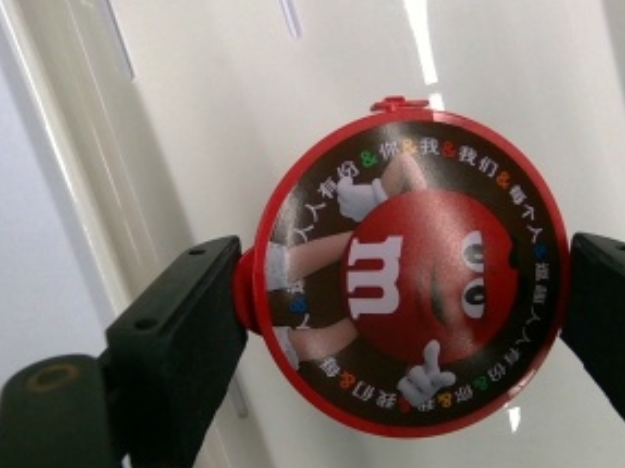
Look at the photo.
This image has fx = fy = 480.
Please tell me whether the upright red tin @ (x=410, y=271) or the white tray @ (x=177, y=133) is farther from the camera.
white tray
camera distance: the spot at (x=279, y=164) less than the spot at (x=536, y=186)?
no
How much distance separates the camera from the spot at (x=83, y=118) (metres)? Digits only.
0.158
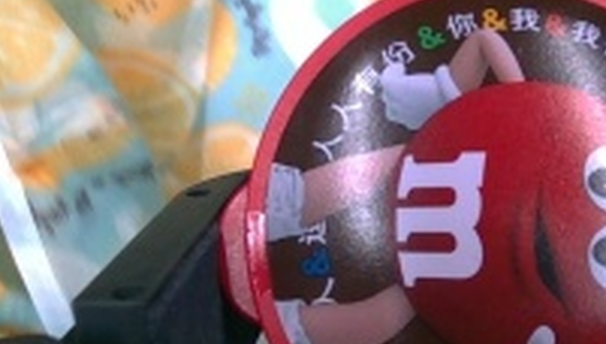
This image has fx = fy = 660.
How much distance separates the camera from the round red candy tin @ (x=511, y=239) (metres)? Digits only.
0.076
